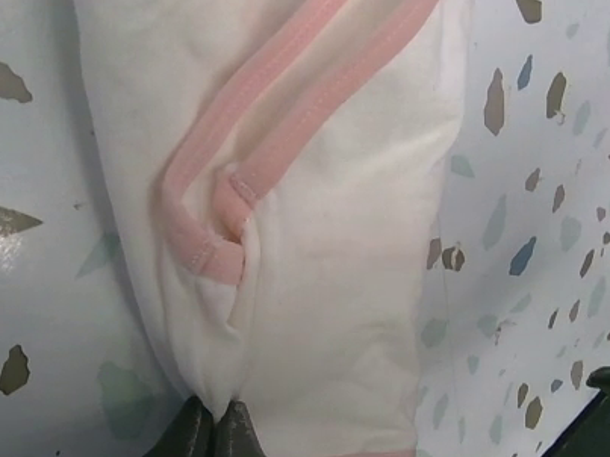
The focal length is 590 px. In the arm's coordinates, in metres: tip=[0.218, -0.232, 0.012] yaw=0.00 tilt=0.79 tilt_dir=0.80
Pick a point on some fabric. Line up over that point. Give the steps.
Fabric: at (274, 88)
Going straight down, the gripper lands at: (204, 402)
Error right in the picture ≈ 0.009 m
Error up in the picture ≈ 0.075 m
Picture right, in the arm's axes = (cos(yaw), sin(yaw)) = (cos(0.00), sin(0.00)) = (1.000, 0.000)
Picture up, in the arm's axes = (-sin(yaw), cos(yaw)) = (0.000, 1.000)
Move = error right * picture right + error up * picture up = 0.009 * (1.000, 0.000) + 0.075 * (0.000, 1.000) = (0.009, 0.075) m
Goal = tip + move = (0.218, -0.232) + (0.009, 0.075) = (0.227, -0.157) m
Distance to move = sqrt(0.009^2 + 0.075^2) = 0.076 m
Lined up to begin with (within 0.02 m)? 0.076 >= 0.02, so no
